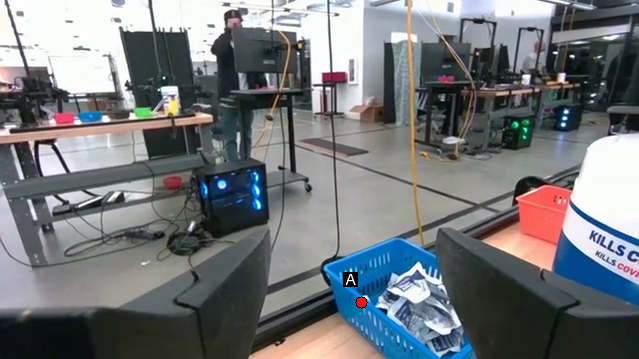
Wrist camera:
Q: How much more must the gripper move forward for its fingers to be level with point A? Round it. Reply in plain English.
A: The axial distance from the jaws to point A is 13 centimeters.
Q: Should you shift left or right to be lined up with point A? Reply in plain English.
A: With the gripper as reference, point A sits to the right.
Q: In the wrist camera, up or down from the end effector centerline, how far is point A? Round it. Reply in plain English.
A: According to the wrist camera, point A sits relative to the claw's center line at 14 centimeters down.
